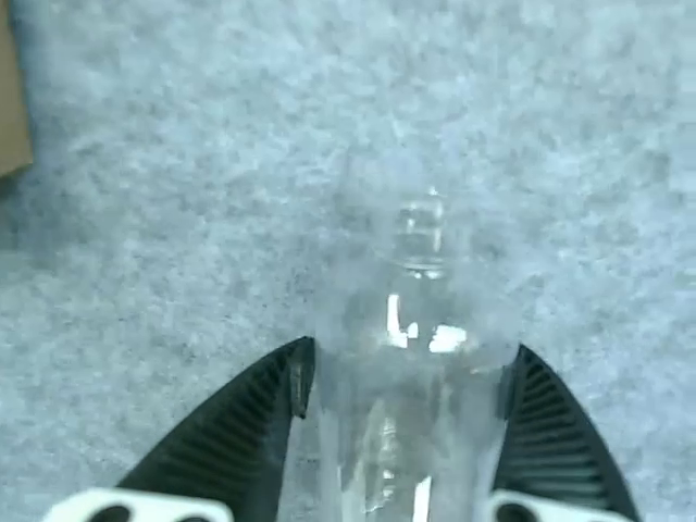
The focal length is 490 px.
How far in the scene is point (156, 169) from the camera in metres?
0.111

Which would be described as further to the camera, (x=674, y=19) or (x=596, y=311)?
(x=596, y=311)

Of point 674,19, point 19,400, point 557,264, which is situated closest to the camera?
point 674,19

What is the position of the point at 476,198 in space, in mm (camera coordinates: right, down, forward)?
(26, -14, 111)

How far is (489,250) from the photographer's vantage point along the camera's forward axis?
11.6 cm

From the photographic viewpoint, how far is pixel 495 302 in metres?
0.119

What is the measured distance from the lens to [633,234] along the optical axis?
0.371 feet

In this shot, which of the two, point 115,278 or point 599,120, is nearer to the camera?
point 599,120

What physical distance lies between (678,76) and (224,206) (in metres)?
0.100

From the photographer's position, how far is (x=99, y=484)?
155 mm

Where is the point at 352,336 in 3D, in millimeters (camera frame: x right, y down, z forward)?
(-2, 19, 123)

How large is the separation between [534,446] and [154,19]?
109 mm

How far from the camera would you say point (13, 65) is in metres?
0.098

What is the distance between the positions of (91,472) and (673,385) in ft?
0.562

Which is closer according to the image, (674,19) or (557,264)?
(674,19)

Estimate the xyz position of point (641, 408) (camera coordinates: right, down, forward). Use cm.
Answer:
(7.7, 4.0, 13.4)

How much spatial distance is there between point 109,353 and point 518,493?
0.109 metres

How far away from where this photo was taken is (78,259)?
0.121 meters

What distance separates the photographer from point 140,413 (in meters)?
0.142

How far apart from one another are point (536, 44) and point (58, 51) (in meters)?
0.097

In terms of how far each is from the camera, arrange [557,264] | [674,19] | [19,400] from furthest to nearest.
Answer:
[19,400] > [557,264] > [674,19]

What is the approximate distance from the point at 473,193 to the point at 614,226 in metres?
0.034

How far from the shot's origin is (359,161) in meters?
0.108
